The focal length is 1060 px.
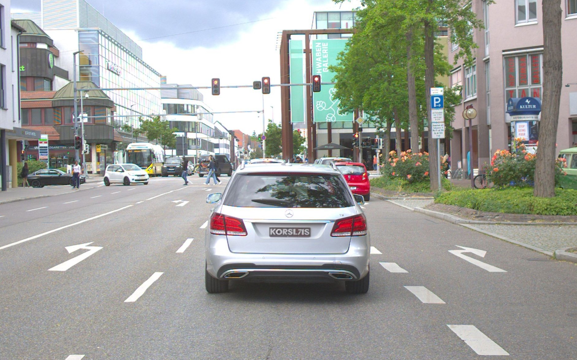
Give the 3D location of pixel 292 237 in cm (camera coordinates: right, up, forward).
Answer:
(4, -58, 1080)

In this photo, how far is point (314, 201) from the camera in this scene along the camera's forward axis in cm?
1106

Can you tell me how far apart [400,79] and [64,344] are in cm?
4510

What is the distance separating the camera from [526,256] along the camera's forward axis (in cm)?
1733

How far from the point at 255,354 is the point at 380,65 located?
44749mm

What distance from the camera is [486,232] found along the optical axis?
75.0ft

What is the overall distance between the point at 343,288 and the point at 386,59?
4187 centimetres

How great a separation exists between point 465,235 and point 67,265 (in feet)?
32.6

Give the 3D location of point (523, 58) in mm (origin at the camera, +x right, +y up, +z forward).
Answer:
(12911, 6643, 58159)

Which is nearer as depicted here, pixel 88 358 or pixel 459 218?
pixel 88 358

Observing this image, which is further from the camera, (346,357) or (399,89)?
(399,89)

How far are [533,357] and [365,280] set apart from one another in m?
2.73

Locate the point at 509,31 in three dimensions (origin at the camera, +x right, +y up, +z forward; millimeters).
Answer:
(12317, 8210, 58864)

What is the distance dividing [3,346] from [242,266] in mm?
2862

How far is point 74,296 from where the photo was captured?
11.8 meters

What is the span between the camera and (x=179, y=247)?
59.2 ft

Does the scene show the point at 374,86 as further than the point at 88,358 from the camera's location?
Yes

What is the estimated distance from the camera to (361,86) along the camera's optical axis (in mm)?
53742

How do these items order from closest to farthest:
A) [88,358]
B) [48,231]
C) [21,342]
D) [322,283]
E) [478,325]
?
[88,358]
[21,342]
[478,325]
[322,283]
[48,231]

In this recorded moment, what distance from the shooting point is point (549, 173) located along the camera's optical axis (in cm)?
2549

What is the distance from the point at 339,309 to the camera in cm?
1099

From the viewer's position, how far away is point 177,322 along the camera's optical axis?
10050mm

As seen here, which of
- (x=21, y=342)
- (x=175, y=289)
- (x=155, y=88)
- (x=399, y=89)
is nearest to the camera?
(x=21, y=342)
